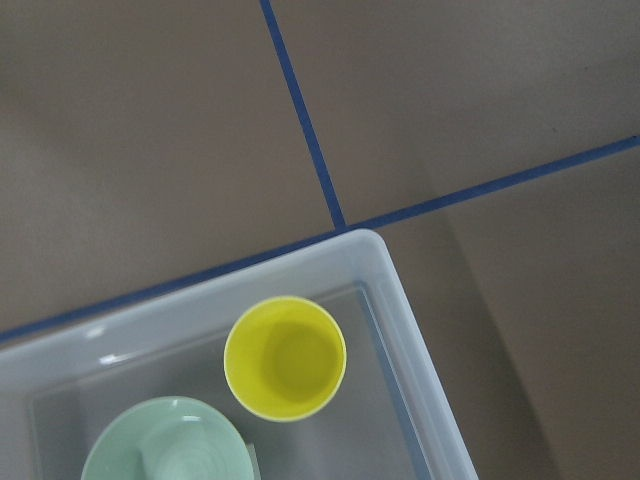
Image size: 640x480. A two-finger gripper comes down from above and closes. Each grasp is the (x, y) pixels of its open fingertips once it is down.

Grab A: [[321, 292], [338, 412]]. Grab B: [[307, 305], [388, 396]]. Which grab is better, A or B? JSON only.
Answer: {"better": "A", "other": "finger_hits_object"}

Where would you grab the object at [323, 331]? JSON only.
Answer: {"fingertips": [[224, 338], [309, 429]]}

